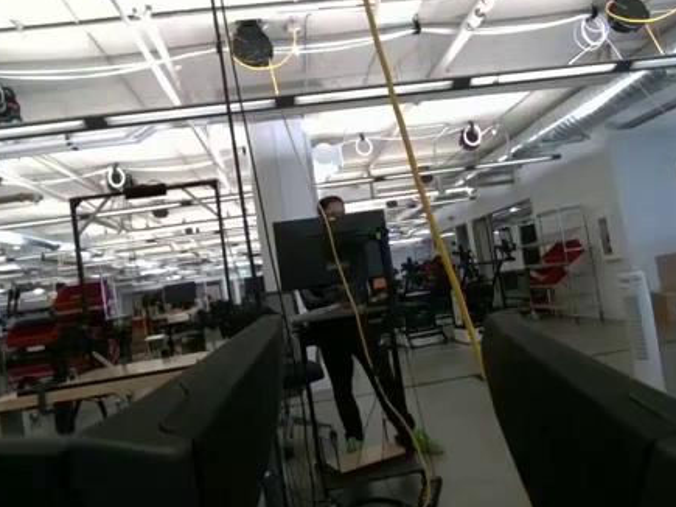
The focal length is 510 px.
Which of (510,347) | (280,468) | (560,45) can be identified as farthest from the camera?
(560,45)

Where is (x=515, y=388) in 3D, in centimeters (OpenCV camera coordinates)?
(3.2, 2.4, 9.0)

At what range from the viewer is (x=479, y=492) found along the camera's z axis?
2503 mm

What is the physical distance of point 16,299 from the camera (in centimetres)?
495.3

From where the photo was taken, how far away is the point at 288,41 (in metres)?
3.966

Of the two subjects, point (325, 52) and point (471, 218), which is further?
point (471, 218)

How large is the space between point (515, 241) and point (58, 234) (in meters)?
5.111

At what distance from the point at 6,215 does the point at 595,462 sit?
5919mm

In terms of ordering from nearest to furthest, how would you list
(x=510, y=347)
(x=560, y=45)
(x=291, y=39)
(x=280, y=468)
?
(x=510, y=347) < (x=280, y=468) < (x=291, y=39) < (x=560, y=45)

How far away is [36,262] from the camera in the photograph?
5.151 m

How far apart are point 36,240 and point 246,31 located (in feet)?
10.129

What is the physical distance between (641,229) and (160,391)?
6.121 m

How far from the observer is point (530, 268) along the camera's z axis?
5966mm

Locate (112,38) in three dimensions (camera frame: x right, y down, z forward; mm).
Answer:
(-1586, -1516, 3473)

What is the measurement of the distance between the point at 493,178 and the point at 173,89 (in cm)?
384.8

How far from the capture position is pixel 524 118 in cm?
562.2

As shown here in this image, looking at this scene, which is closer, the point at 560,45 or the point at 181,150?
the point at 560,45

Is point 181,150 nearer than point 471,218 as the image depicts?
Yes

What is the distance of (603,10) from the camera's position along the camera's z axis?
413.5cm

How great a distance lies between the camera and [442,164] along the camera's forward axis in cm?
582.3

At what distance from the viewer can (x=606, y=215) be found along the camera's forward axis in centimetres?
552.0

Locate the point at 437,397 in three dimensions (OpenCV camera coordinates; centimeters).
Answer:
(82.8, 119.4, 419.9)

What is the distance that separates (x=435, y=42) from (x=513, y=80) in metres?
0.993
